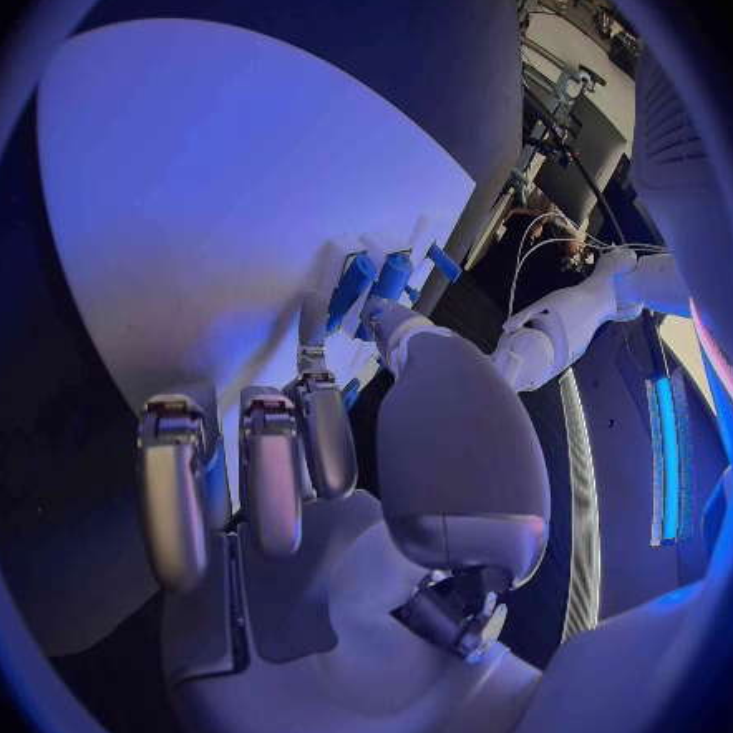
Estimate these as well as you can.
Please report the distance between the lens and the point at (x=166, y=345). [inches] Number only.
2.5

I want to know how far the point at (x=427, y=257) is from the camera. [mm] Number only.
268

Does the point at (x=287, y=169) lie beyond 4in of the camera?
Nope

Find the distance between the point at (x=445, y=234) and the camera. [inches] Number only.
11.1

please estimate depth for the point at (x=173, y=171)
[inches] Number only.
1.5

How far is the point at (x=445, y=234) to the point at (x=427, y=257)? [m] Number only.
0.051

